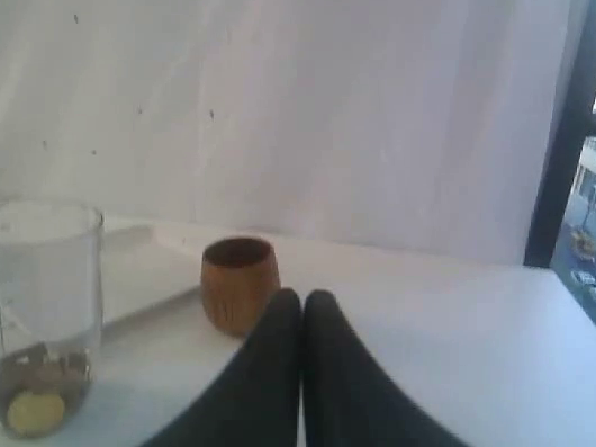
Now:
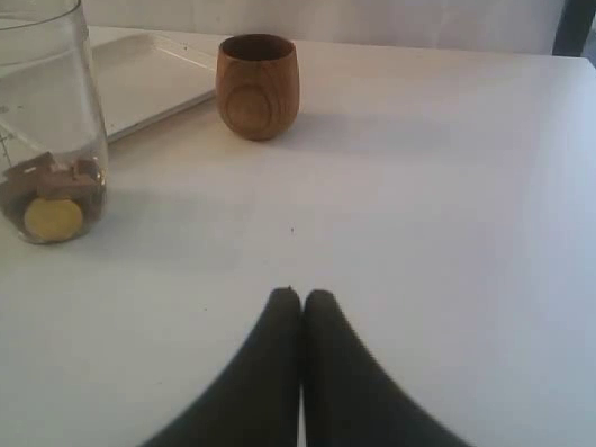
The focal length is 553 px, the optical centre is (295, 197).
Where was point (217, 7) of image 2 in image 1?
[217, 204]
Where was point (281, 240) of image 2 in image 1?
out of view
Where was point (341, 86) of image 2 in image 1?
[325, 284]
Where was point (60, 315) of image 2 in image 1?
out of view
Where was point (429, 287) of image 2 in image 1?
out of view
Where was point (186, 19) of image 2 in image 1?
[187, 213]
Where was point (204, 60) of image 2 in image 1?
[199, 252]
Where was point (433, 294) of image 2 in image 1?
out of view
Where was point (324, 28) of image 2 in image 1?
[312, 228]
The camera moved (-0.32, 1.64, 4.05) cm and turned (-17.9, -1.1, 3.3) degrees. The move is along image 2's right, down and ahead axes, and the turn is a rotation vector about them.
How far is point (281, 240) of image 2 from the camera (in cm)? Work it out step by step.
Same point in image 1: out of view, so can't triangulate
Depth ~ 38.7 cm
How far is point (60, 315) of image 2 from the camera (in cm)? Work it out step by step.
Same point in image 1: out of view, so can't triangulate
Depth ~ 32.8 cm
